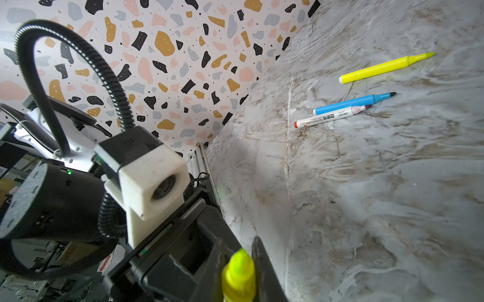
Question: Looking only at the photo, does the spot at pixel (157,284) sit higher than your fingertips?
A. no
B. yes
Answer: A

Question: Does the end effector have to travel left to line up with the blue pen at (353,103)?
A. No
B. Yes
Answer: A

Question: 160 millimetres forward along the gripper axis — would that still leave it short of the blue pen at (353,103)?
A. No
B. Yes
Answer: B

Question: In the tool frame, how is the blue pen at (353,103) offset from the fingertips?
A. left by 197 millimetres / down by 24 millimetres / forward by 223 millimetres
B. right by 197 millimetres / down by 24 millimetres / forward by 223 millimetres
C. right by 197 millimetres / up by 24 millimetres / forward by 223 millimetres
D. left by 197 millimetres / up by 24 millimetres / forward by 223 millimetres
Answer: C

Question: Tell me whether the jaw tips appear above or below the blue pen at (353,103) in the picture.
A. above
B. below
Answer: B

